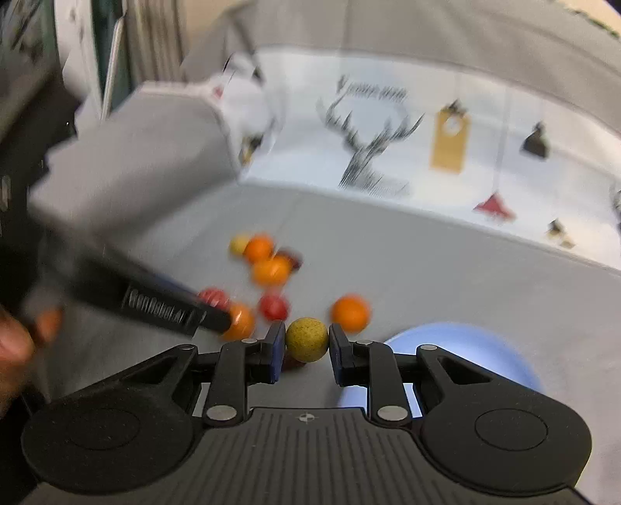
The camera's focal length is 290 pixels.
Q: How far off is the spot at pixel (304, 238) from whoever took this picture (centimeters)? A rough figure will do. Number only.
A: 39
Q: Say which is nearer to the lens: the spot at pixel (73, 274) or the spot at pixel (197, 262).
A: spot at pixel (73, 274)
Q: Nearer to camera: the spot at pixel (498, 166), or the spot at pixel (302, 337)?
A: spot at pixel (302, 337)
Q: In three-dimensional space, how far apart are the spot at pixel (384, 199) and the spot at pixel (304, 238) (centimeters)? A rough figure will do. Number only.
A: 16
